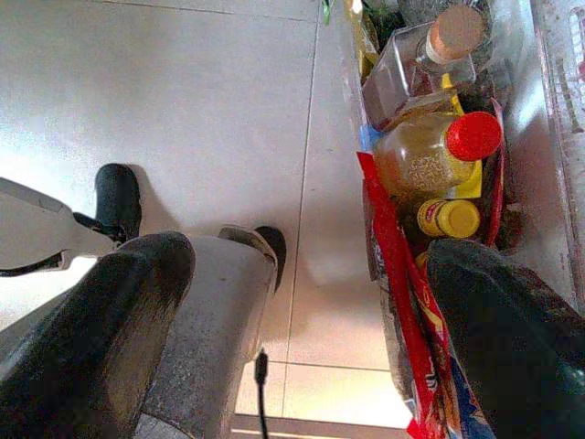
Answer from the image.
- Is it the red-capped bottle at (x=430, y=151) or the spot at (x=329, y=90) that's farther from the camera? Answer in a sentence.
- The farther one is the spot at (x=329, y=90).
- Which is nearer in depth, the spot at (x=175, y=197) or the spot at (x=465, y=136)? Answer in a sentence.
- The spot at (x=465, y=136) is closer.
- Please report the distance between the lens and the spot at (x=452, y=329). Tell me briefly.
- Approximately 8.8 cm.
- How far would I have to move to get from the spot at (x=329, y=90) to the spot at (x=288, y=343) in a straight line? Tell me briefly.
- Best guess: 45.0 cm.
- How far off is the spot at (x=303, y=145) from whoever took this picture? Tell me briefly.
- Depth: 63.6 cm.
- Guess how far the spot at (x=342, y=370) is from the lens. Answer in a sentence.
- It's 66.6 cm away.
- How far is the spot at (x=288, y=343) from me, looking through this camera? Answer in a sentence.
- It's 66.8 cm away.
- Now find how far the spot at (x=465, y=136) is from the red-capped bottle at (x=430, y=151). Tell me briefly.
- Roughly 4.5 cm.
